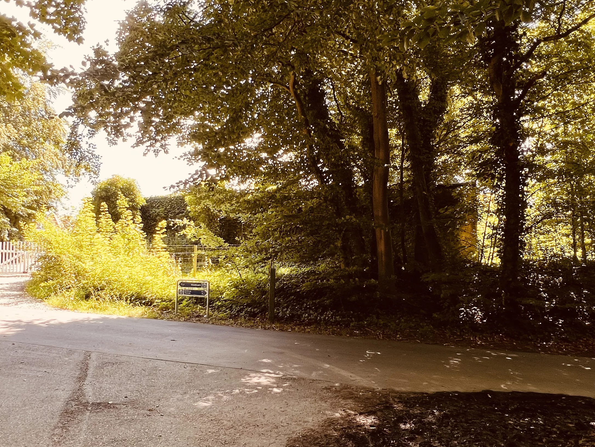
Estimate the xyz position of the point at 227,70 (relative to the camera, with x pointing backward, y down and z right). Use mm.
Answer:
(-8622, -2598, -1260)

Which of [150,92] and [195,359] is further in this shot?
[150,92]

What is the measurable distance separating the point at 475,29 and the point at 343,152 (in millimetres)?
5358

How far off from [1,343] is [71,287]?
659 centimetres

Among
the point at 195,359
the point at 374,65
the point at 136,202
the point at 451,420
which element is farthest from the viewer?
the point at 136,202

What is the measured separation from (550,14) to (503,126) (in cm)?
181

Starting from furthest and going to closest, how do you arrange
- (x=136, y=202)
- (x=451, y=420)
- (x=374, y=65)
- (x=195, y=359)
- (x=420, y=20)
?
(x=136, y=202) > (x=374, y=65) > (x=195, y=359) > (x=420, y=20) > (x=451, y=420)

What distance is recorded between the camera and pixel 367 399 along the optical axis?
16.7 feet

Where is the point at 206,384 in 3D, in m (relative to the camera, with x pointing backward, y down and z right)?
(-5.38, 1.87, -1.06)

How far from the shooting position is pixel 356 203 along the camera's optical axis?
35.8 ft

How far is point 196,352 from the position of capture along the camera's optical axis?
275 inches

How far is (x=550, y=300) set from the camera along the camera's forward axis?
29.4 feet

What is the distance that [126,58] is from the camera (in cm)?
894

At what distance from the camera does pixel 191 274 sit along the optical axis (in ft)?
50.2

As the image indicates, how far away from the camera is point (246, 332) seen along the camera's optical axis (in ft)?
29.5

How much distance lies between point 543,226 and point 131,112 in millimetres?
7983

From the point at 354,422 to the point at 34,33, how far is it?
489cm

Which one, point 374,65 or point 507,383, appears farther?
point 374,65

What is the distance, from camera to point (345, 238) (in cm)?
1101

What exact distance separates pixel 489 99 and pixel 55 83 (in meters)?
7.53

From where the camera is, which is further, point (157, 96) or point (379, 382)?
point (157, 96)

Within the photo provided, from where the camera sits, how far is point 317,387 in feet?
18.0

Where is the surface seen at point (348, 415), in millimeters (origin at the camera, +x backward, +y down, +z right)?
(-4586, 1852, 468)
